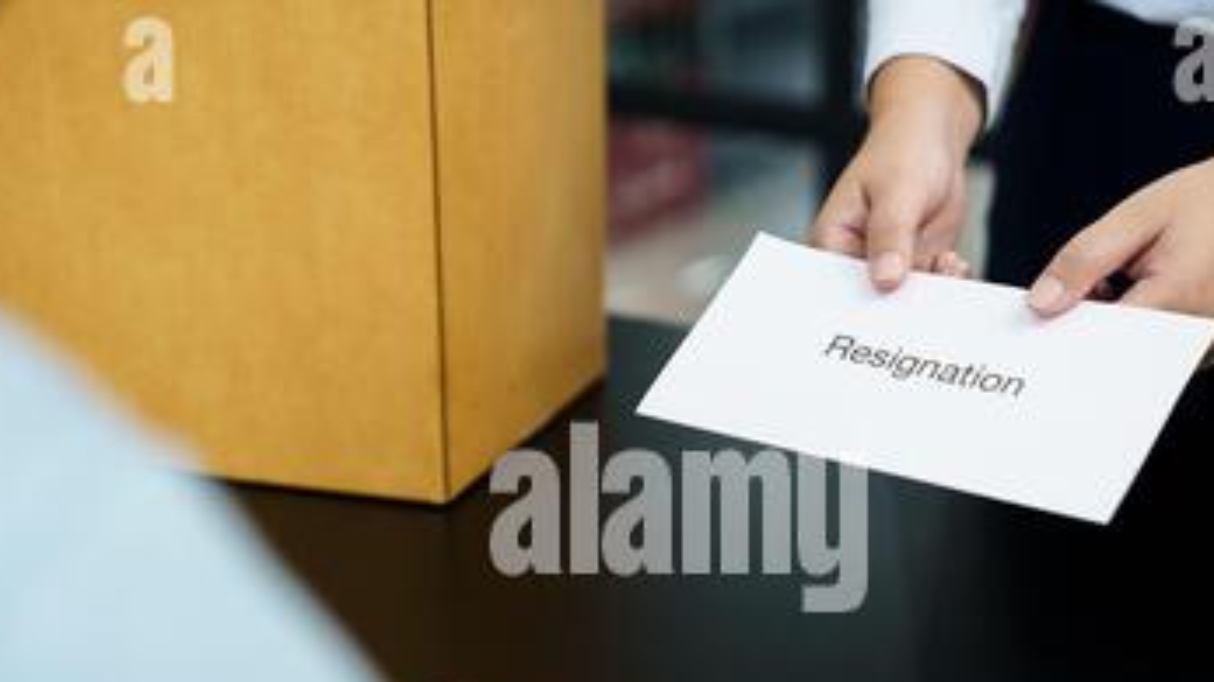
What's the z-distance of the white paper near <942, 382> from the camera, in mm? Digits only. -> 1384
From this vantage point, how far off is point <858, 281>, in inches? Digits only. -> 57.8
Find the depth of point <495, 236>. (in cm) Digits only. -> 163.0
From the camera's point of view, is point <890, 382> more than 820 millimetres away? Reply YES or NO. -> YES
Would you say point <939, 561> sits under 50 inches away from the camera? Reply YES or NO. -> NO
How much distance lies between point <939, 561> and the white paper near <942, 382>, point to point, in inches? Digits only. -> 7.9
